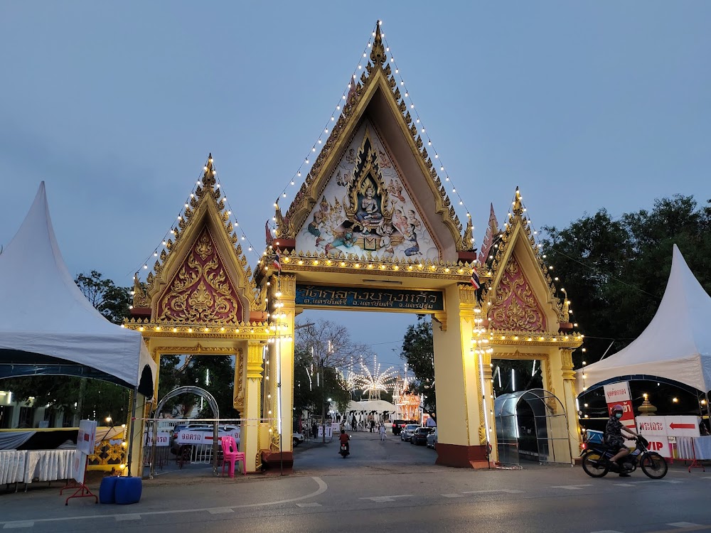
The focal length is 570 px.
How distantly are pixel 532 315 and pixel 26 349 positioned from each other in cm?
1378

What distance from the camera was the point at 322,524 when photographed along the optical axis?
22.4 feet

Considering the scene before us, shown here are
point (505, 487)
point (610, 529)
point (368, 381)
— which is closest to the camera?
point (610, 529)

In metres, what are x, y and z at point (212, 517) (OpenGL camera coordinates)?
(-1.89, -3.32, -7.47)

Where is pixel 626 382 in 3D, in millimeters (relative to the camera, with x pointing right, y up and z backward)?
(7553, -3245, -15797)

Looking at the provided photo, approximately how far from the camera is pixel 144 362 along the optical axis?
1041 cm

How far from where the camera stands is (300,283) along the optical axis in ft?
51.5

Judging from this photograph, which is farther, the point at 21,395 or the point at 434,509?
the point at 21,395

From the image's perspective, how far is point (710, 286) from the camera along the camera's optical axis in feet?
61.8

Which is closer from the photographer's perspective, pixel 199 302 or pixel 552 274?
pixel 199 302

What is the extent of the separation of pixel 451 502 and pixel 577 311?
17852mm

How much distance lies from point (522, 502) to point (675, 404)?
15.2 metres

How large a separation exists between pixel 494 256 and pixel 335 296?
5519mm

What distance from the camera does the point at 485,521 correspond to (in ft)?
22.6

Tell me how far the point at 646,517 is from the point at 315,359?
117 feet

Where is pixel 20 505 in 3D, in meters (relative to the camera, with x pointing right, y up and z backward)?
(-5.37, -3.84, -9.09)

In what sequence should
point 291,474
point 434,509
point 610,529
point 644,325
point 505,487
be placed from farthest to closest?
point 644,325 > point 291,474 > point 505,487 > point 434,509 > point 610,529

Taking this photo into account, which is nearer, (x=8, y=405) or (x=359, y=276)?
(x=359, y=276)

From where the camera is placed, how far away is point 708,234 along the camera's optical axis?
70.0 feet

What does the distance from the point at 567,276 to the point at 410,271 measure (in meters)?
12.0

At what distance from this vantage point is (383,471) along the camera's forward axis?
14.2m

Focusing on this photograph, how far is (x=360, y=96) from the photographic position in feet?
52.8

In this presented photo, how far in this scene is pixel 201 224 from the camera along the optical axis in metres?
15.5
